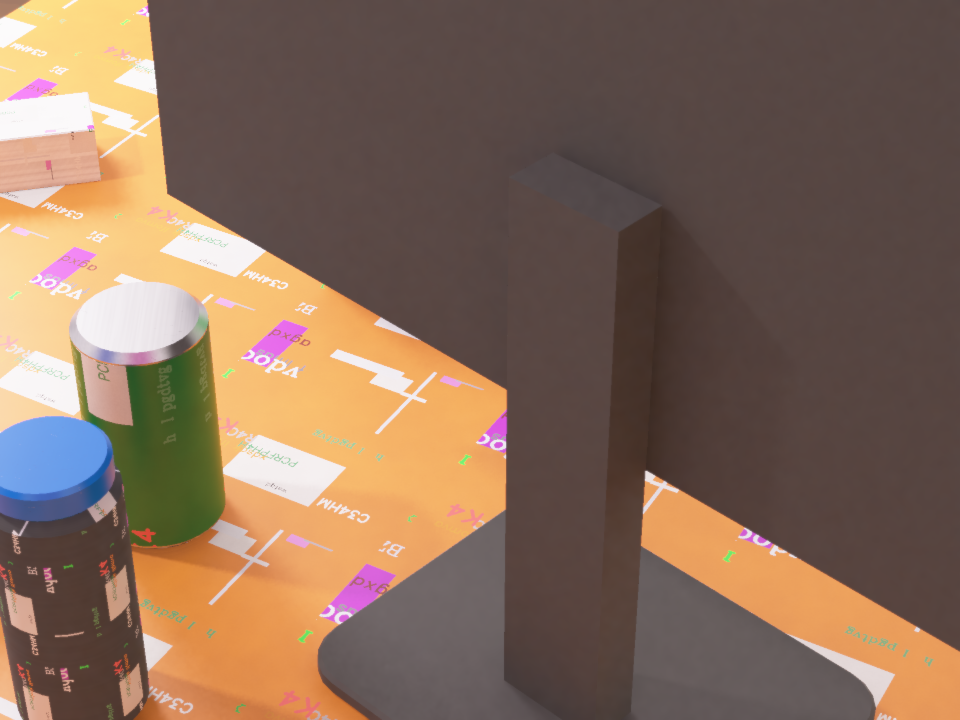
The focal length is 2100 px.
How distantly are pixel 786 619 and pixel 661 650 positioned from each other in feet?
0.232

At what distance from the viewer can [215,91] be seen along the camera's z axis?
96.2cm

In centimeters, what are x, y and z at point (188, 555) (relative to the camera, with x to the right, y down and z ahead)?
(-14.5, 9.7, 104.3)

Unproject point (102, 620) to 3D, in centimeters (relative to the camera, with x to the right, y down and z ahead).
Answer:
(-16.2, 11.2, 90.0)

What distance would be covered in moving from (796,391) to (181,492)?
365mm

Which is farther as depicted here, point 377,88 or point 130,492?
point 130,492

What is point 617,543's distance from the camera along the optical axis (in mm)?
868

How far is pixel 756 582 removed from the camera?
3.370 feet

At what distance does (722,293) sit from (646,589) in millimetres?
263

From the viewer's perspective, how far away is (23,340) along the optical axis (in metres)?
1.187

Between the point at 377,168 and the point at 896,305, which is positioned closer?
the point at 896,305

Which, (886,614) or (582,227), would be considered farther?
(886,614)

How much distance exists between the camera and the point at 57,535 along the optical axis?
33.99 inches

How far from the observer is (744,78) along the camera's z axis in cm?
72.7

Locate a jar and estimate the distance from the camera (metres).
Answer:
(68, 575), 0.877 metres

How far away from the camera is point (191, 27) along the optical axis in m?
0.953

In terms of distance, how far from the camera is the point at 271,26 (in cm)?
90.9

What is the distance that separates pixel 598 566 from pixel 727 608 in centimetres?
15.0
